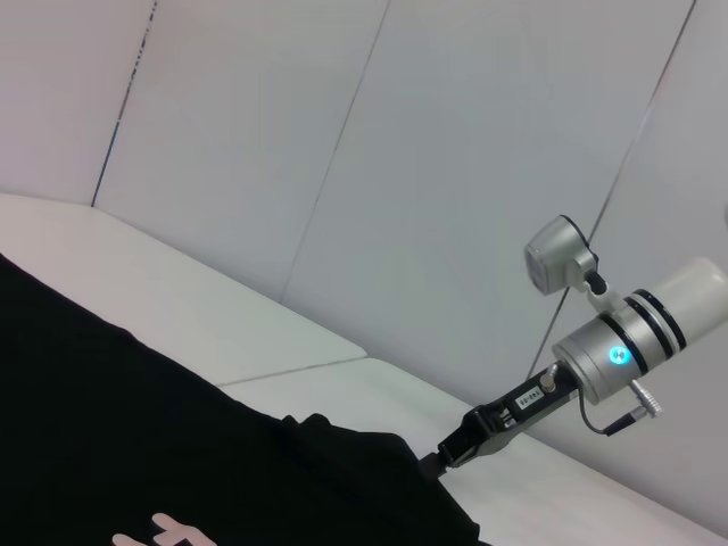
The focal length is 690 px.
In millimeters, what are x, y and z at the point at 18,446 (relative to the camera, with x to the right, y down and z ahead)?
(-206, 103, 427)

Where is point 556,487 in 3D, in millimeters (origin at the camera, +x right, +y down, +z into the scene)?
(201, 211, 702)

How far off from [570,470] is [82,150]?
838 mm

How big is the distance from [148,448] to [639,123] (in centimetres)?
62.8

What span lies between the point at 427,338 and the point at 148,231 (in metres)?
0.494

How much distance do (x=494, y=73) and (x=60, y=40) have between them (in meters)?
0.609

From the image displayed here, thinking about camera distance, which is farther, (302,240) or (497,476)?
(302,240)

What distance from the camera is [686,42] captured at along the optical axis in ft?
2.527

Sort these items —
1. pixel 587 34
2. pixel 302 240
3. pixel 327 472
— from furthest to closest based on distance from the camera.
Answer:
1. pixel 302 240
2. pixel 587 34
3. pixel 327 472

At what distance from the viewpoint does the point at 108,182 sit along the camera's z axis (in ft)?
3.681

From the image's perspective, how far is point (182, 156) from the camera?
1.067 m

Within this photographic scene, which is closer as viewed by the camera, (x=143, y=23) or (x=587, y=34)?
(x=587, y=34)

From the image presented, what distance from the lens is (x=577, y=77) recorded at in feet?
2.677

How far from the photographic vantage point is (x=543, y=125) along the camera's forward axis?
32.73 inches

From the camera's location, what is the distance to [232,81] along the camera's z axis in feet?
3.359

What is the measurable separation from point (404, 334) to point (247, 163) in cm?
34.7

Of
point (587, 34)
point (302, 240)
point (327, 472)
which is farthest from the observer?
point (302, 240)

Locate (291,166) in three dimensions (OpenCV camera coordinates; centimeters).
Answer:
(-9.2, -15.8, 98.7)

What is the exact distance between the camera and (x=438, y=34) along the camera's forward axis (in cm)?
88.8

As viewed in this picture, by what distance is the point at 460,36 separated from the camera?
2.874 feet

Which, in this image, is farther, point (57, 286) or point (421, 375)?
point (421, 375)

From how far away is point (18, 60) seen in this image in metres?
0.965

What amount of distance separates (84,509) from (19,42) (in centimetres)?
78.4
